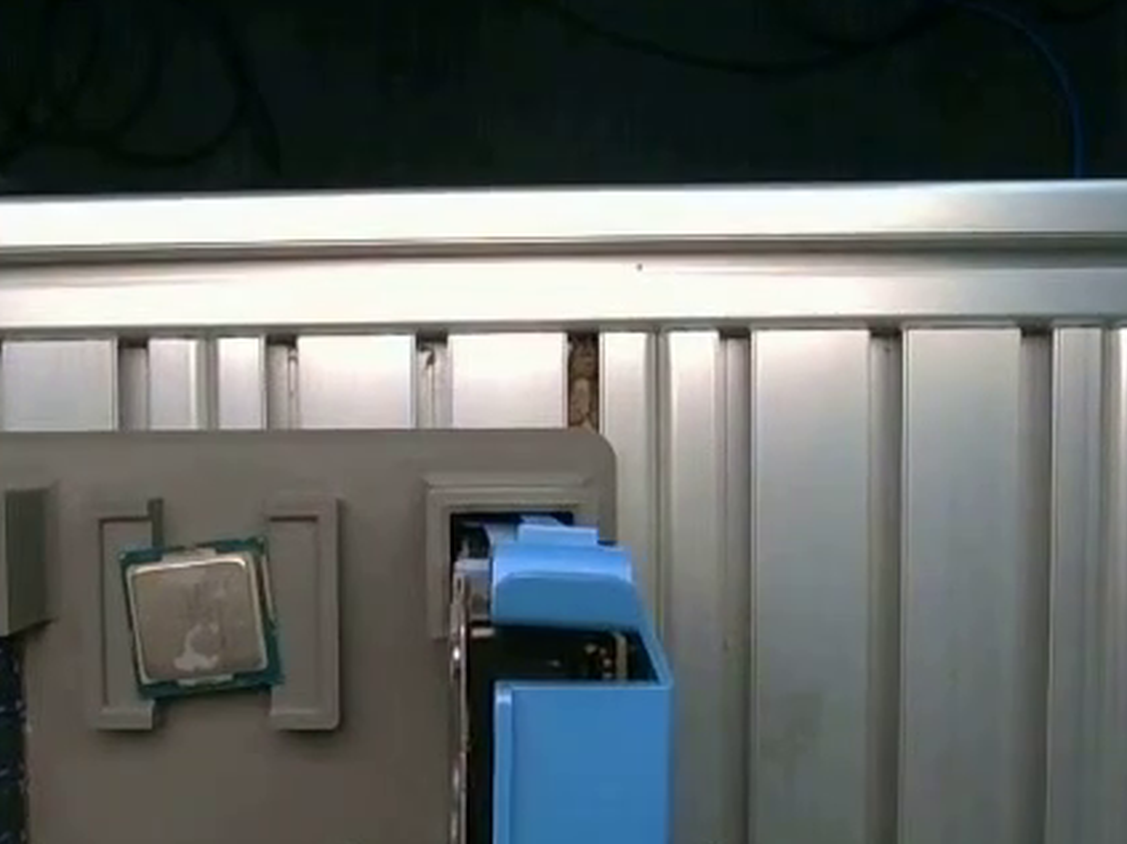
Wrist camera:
Measured from the camera, the processor chip at (201, 621) is 26.3 cm away.
A grasp on the processor chip at (201, 621) requires a jaw opening of about 3.6 cm.
